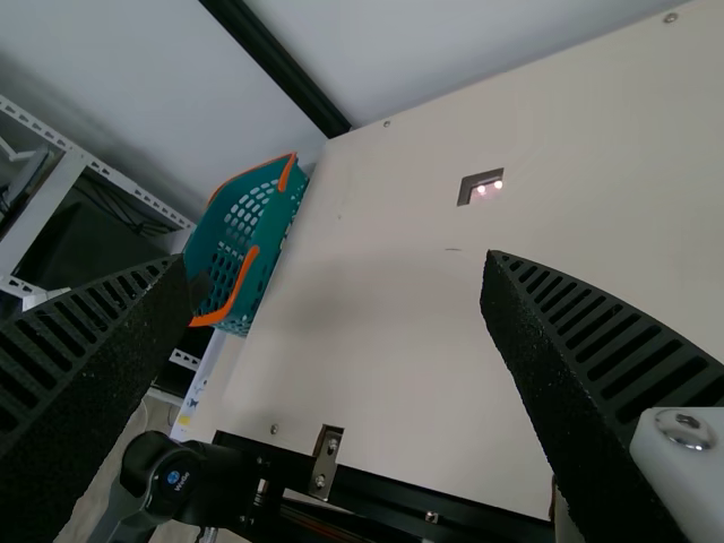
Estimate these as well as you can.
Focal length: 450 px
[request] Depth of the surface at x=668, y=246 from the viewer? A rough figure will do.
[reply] I'd estimate 41 cm.
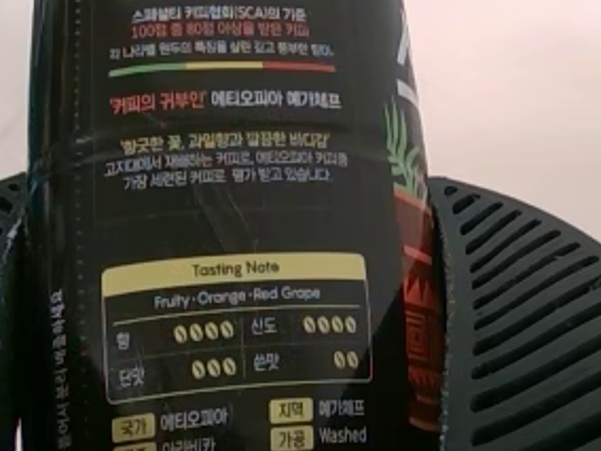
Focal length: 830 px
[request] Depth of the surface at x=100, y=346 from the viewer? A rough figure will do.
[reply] I'd estimate 9 cm.
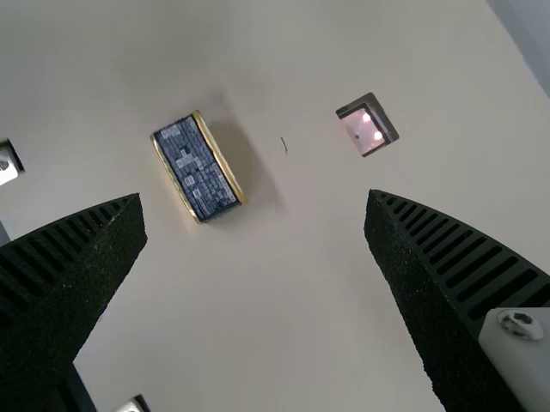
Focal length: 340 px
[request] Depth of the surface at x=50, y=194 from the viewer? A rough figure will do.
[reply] I'd estimate 33 cm.
